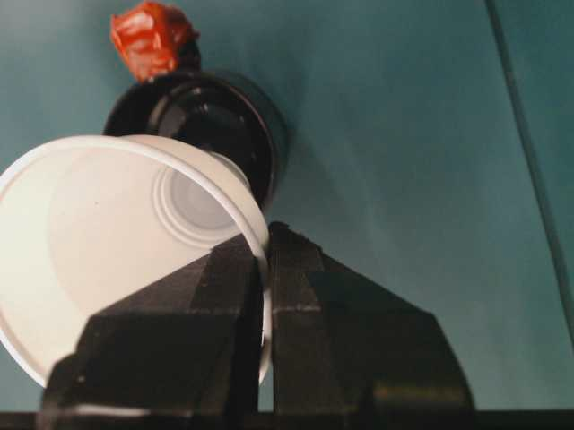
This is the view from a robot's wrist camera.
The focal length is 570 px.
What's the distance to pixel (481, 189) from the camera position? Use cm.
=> 28.2
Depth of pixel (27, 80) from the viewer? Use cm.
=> 28.9
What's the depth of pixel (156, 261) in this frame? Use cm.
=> 16.3
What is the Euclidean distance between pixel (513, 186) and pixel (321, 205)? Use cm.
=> 9.7
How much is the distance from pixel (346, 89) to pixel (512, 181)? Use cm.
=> 9.5
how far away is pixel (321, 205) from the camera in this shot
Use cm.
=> 29.2
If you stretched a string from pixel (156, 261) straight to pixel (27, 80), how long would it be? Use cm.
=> 18.4
